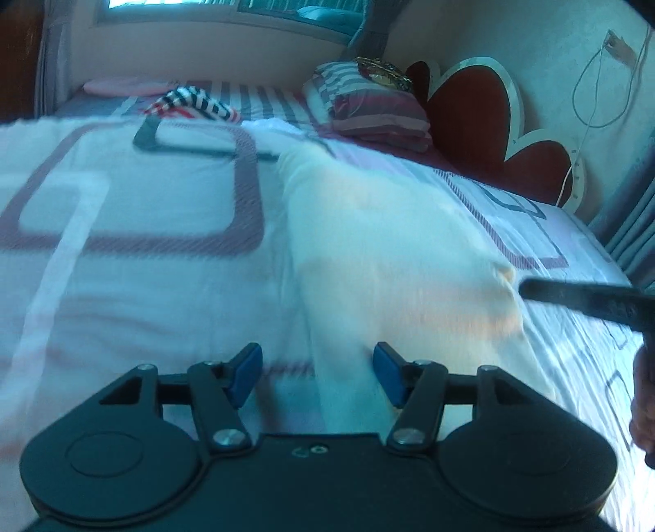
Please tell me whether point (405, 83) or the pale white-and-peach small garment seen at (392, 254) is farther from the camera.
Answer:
Point (405, 83)
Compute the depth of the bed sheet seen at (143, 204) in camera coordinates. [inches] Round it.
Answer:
9in
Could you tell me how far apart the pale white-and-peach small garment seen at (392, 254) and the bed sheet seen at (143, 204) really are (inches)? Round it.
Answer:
8in
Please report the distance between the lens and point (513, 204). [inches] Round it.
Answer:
21in
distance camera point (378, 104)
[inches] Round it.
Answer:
45in
